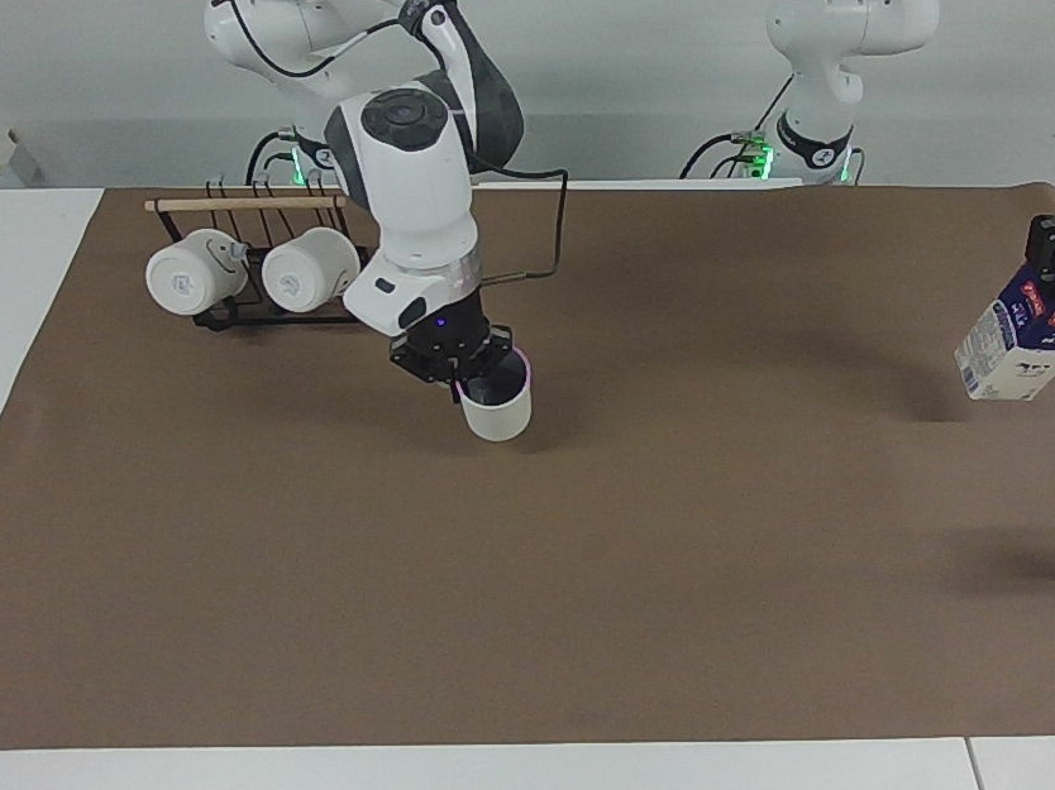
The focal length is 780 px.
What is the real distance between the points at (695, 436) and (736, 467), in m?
0.064
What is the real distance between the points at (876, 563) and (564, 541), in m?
0.361
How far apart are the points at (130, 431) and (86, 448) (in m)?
0.052
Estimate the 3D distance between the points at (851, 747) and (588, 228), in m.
0.765
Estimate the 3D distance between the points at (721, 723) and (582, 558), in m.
0.224
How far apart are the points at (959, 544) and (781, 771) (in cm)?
34.0
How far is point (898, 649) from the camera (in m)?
0.841
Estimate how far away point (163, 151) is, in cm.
193.1
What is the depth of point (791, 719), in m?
0.797
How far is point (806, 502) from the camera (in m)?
0.941
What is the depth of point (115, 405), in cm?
99.8
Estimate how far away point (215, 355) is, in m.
1.047
